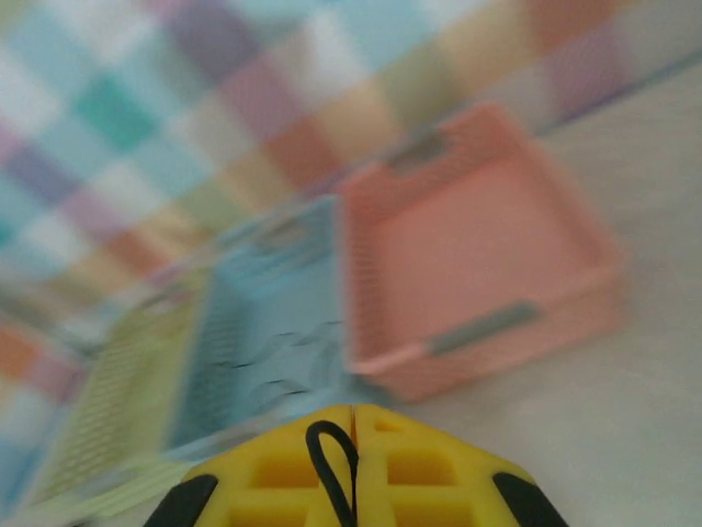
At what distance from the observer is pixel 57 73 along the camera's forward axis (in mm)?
522

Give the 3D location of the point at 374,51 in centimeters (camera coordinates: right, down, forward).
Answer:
(3.3, -24.7, 49.6)

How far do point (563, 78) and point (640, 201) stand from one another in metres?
0.203

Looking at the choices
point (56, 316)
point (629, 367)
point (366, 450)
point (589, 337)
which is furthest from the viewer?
point (56, 316)

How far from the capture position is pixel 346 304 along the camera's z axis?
1.291 feet

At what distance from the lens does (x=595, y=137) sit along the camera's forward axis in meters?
0.475

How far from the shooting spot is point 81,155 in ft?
1.963

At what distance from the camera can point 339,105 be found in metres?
0.541

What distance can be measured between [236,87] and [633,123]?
45.4 centimetres

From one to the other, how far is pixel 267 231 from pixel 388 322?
222mm

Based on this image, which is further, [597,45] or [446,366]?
[597,45]

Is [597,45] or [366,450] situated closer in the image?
[366,450]

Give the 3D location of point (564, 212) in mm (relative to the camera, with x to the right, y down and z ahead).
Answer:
(189, -46, 371)

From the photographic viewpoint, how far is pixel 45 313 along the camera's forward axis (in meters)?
0.839

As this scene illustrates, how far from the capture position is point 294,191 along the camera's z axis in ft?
2.063

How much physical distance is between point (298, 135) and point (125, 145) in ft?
0.790

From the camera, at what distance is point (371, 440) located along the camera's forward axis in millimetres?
73

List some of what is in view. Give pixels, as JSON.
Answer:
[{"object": "black cable", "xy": [329, 456]}]
